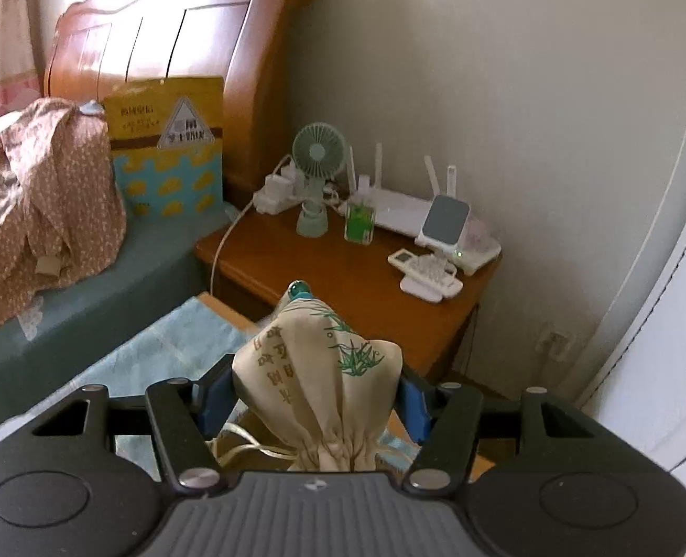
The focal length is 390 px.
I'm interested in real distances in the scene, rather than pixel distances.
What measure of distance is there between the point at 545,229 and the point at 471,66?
1.170 ft

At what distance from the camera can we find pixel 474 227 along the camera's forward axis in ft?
2.473

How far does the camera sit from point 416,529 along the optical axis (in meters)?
0.046

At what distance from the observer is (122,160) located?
27.89 inches

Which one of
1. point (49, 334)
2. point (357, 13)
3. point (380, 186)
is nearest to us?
point (49, 334)

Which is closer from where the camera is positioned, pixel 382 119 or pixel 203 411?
pixel 203 411

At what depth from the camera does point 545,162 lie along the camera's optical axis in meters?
0.663

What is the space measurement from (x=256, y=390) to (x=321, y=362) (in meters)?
0.022

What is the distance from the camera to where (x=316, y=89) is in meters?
0.872

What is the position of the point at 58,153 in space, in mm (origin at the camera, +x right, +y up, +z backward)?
(-617, 276, -661)

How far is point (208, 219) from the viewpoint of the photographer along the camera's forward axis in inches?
32.32

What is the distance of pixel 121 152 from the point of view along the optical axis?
698mm

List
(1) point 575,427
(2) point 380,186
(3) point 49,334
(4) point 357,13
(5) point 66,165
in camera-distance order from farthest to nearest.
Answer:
(2) point 380,186
(4) point 357,13
(5) point 66,165
(3) point 49,334
(1) point 575,427

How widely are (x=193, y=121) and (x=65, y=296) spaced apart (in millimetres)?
437

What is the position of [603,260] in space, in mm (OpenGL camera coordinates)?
(533, 35, -671)

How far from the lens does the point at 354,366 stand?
0.116 meters

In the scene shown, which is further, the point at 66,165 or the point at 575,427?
the point at 66,165

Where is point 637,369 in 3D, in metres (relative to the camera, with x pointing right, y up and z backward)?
(0.521, -0.159, -0.531)

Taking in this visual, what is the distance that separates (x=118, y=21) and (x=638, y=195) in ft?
5.297

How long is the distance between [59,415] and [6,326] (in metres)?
0.720

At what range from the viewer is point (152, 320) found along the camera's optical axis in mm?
727

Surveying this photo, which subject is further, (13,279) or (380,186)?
(380,186)

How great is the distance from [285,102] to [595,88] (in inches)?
25.67
